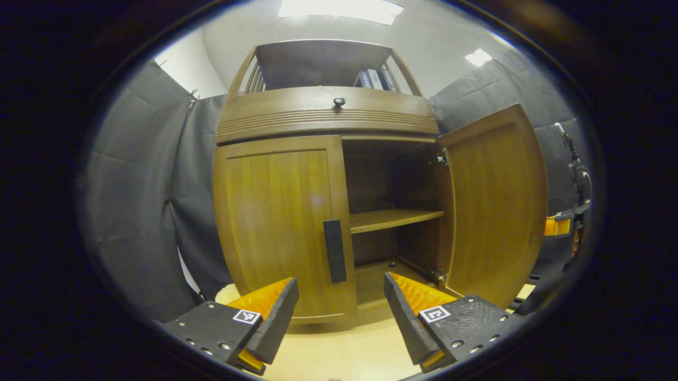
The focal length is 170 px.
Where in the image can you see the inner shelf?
(392, 218)

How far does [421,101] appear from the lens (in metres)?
0.41

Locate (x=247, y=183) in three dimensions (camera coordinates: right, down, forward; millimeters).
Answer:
(-186, -22, 310)

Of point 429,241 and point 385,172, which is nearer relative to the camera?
point 429,241

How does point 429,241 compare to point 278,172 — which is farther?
point 429,241

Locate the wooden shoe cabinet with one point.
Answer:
[326, 114]

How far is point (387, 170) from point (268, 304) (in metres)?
0.79

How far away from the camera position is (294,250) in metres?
0.32

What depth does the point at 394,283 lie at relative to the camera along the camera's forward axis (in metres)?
0.12

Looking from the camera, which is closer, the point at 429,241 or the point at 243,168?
the point at 243,168

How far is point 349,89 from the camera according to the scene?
0.36 metres

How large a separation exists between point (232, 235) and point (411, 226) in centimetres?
62.6

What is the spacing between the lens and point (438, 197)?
45.4 cm

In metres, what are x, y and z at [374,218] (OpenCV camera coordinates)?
(0.104, 0.083, 0.474)

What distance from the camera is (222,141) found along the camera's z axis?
297 millimetres

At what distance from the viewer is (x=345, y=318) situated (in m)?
0.33

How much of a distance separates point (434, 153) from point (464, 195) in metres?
0.17

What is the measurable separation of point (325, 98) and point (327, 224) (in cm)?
32.5

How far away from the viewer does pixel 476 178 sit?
1.016 ft
